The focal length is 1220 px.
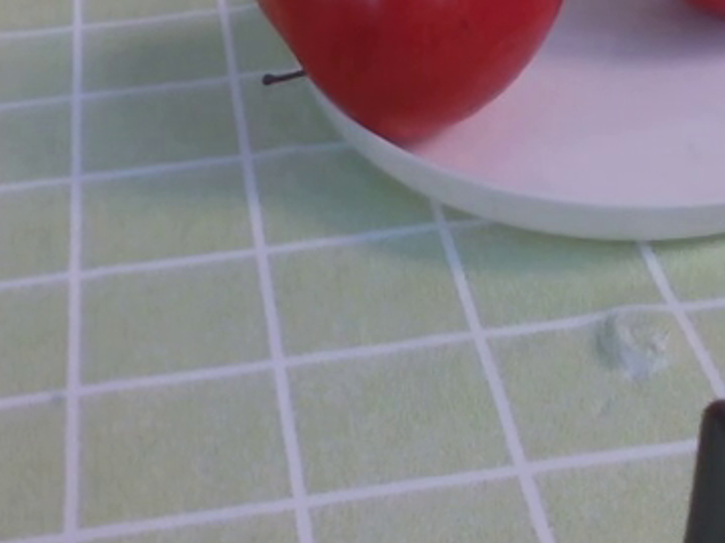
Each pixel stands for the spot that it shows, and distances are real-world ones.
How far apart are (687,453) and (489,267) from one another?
0.231 ft

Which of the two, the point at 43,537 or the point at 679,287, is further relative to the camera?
the point at 679,287

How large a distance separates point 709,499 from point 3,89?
31.2 centimetres

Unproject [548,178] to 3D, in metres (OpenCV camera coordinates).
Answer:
(0.050, -0.025, 0.332)

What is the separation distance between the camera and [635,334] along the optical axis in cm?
29.3

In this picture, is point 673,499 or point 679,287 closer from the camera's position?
point 673,499

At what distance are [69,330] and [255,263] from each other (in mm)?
50

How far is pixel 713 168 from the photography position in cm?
33.3

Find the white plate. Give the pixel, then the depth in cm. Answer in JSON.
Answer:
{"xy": [695, 148], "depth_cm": 33.9}

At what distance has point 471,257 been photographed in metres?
0.315

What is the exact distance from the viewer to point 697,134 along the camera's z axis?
0.344 metres

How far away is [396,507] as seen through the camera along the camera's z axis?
26.0 centimetres

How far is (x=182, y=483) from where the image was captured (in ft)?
0.874

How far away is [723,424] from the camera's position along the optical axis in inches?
4.28

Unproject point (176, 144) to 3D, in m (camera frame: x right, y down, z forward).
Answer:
(-0.054, -0.037, 0.354)

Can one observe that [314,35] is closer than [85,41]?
Yes

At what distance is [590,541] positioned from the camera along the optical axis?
25.2 cm

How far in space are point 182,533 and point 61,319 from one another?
7.4 cm
